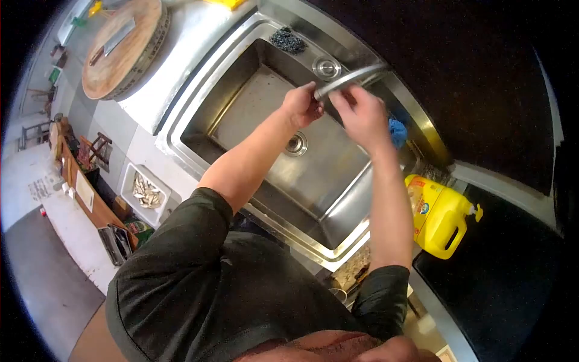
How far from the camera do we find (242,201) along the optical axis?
1.071 ft

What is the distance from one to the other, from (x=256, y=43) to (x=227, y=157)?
0.542m

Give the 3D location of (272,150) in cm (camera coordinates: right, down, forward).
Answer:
(-1.9, -7.1, 34.3)

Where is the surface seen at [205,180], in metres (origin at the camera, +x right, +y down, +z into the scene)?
(-0.134, -0.014, 0.305)

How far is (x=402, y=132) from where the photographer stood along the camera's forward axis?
465 millimetres

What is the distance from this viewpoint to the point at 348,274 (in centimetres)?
66.0

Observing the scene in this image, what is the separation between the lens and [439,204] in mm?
365

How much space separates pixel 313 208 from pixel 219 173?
23.43 inches

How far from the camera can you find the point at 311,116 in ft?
1.294

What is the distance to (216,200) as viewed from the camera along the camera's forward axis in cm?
28.9

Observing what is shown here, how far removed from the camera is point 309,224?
88.0 centimetres

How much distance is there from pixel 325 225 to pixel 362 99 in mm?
588

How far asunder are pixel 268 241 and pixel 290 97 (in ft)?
1.172

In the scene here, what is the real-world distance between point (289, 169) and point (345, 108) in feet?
1.737

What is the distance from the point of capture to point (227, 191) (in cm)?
30.5

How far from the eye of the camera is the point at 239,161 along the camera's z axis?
0.318m

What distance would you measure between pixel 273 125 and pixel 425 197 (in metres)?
0.457

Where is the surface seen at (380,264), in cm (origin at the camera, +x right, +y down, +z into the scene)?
(17.9, 14.0, 28.6)
